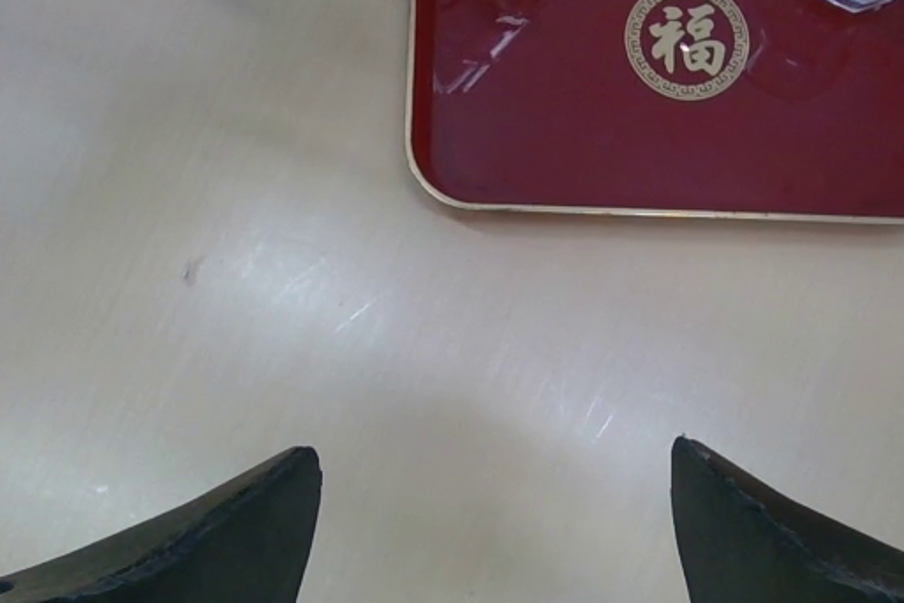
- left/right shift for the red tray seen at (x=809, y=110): right by 0.134 m
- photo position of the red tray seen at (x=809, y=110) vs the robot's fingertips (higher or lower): higher
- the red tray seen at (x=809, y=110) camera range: 0.302 m
